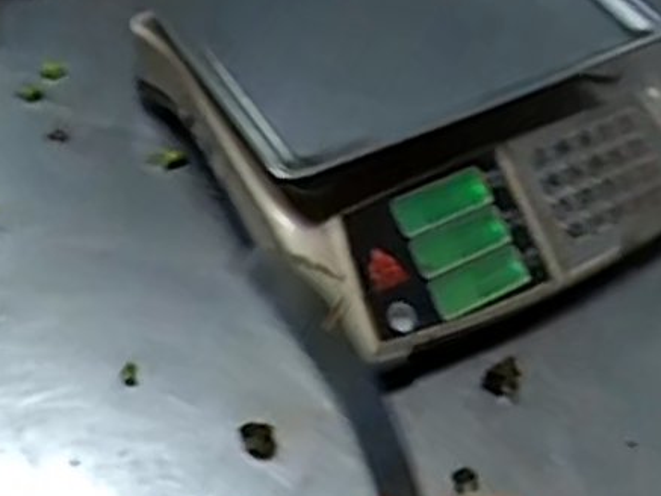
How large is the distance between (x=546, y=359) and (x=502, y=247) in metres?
0.082

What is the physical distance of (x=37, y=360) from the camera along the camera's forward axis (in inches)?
25.48

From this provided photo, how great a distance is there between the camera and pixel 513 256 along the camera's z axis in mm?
687

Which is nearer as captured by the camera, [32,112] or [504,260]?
[504,260]

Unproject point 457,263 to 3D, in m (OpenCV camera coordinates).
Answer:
(0.085, 0.011, 0.672)

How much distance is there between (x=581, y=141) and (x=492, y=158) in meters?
0.078

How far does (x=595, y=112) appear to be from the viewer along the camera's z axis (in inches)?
28.95

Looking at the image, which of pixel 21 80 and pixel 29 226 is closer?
pixel 29 226

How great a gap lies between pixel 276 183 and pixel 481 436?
205 mm

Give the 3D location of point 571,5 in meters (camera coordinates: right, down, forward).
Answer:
(0.183, -0.185, 0.759)

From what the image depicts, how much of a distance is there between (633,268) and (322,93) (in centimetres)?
26.9

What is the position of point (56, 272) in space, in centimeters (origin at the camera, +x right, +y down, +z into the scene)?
(-18.4, 1.7, 69.0)

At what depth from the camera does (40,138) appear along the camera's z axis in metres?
0.772

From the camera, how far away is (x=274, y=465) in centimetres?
61.5

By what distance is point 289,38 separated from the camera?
0.750 meters

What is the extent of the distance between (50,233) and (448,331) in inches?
11.21

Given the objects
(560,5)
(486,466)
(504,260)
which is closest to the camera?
(486,466)

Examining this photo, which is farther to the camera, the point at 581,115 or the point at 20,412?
the point at 581,115

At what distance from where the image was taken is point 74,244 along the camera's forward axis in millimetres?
707

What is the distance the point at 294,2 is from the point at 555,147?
0.218 meters

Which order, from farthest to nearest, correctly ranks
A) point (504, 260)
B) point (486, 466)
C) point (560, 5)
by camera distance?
point (560, 5) > point (504, 260) > point (486, 466)

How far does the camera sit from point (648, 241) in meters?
0.738

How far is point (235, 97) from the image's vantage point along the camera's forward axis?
64.2 centimetres
